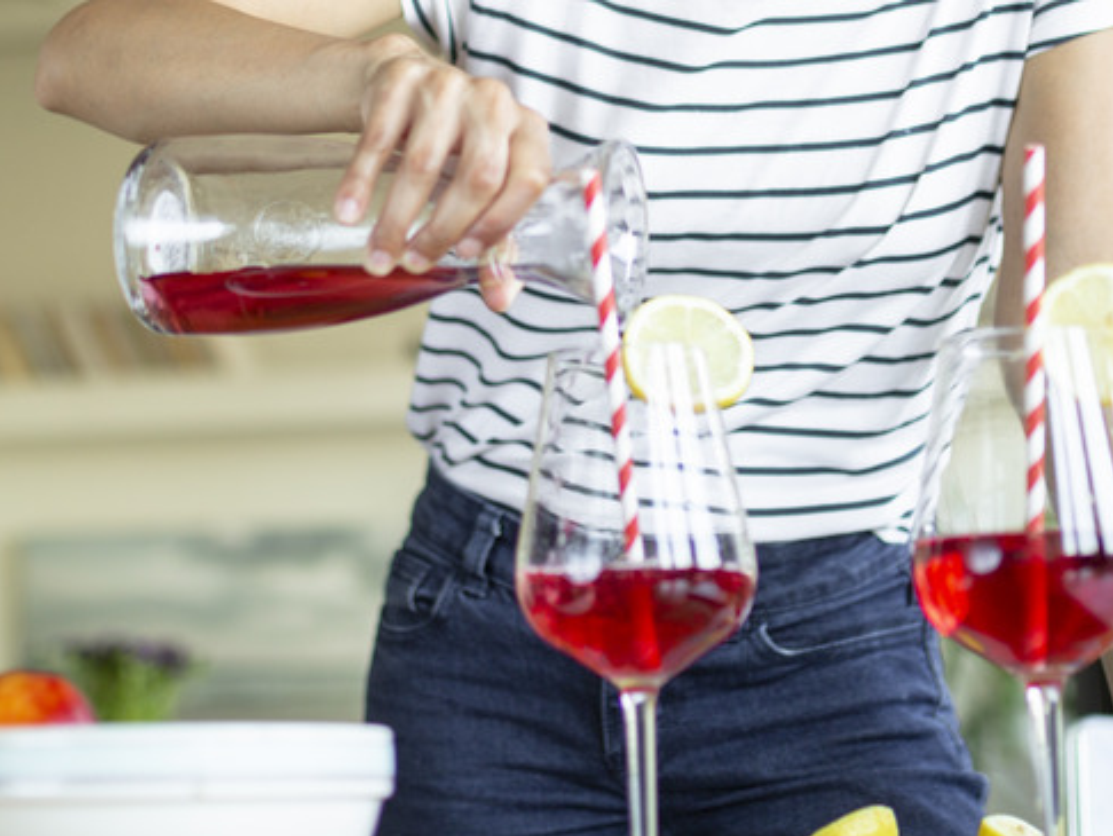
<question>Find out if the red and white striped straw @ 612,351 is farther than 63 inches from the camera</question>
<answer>No.</answer>
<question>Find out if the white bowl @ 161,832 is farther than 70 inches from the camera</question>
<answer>No.</answer>
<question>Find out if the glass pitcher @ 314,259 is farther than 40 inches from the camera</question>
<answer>Yes.</answer>
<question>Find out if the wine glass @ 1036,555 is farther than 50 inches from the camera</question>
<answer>No.</answer>
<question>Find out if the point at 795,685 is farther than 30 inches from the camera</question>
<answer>Yes.</answer>
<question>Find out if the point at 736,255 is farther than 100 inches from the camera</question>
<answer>No.</answer>
